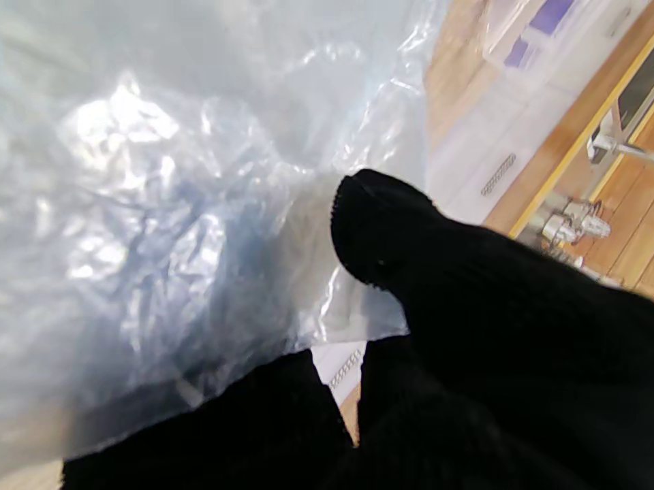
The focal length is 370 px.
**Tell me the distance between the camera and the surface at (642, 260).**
~49.4 cm

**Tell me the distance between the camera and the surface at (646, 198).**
~52.9 cm

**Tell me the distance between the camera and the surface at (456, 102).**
~44.8 cm

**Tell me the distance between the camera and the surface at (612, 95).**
~60.0 cm

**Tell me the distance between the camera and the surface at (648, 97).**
~59.8 cm

